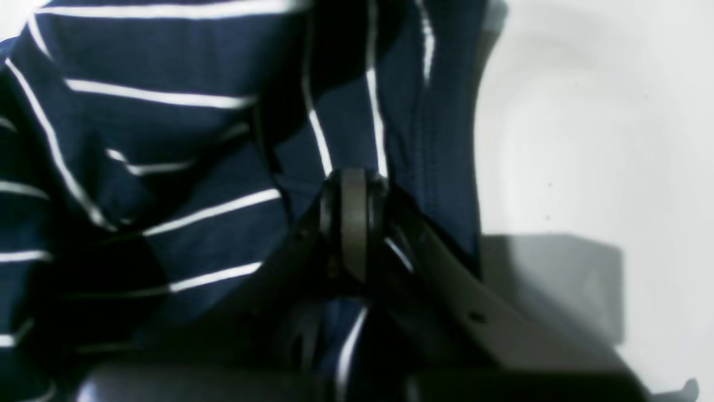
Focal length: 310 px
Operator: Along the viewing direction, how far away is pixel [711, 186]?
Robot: It's roughly 11.8 cm from the lens.
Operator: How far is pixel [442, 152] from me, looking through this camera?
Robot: 12.5 cm or so.
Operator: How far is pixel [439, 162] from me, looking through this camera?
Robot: About 12.5 cm from the camera.
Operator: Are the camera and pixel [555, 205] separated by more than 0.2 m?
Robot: No
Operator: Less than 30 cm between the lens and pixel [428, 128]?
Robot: Yes
